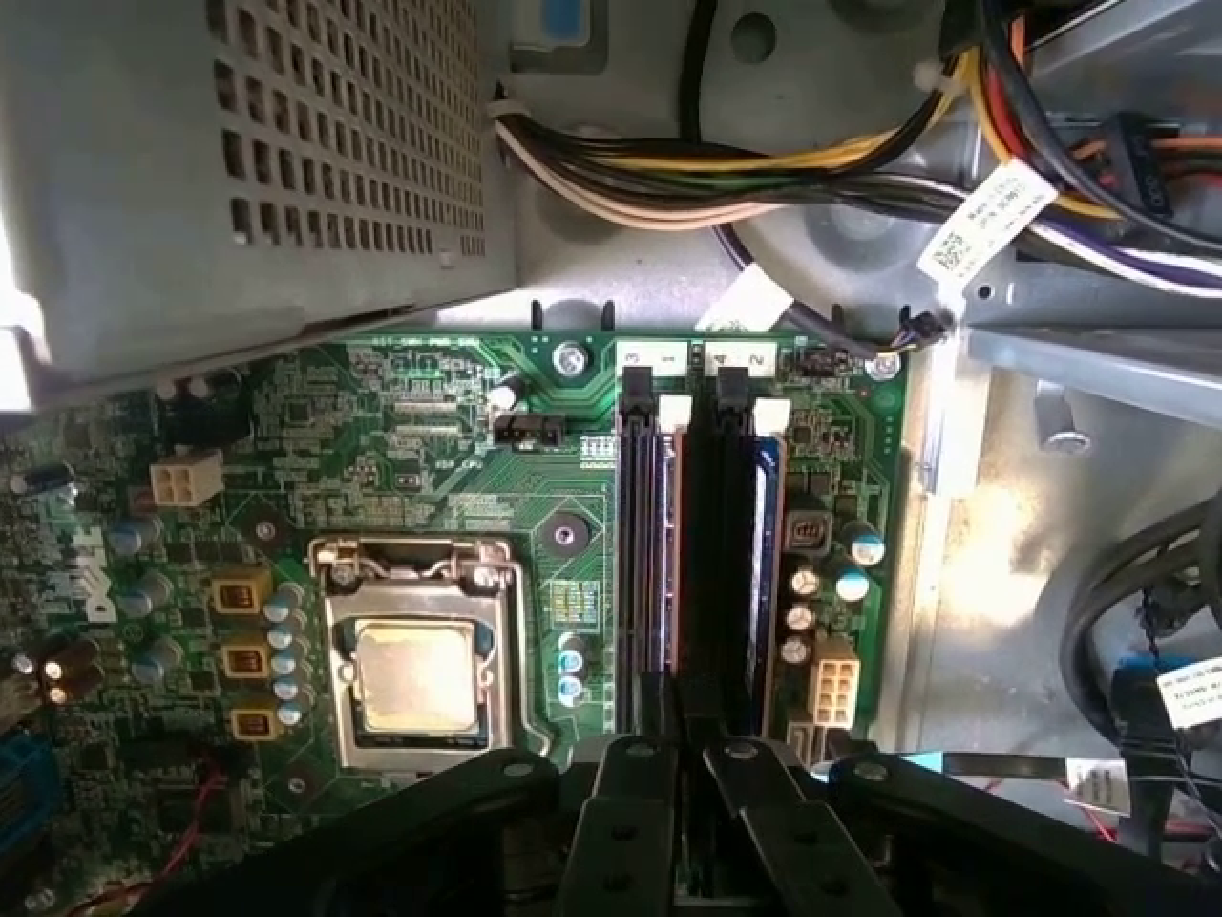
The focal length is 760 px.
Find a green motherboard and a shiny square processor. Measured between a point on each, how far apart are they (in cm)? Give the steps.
Green motherboard: pixel (396, 457), depth ≈ 18.3 cm
Shiny square processor: pixel (417, 667), depth ≈ 19.2 cm
Difference in the image plane ≈ 5.3 cm
Depth difference = 19.2 − 18.3 = 0.9 cm
Total distance = √(difference in the image plane² + depth difference²) = √(5.3² + 0.9²) = 5.4 cm
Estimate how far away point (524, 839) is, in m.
0.10
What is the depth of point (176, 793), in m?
0.21
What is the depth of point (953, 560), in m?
0.20
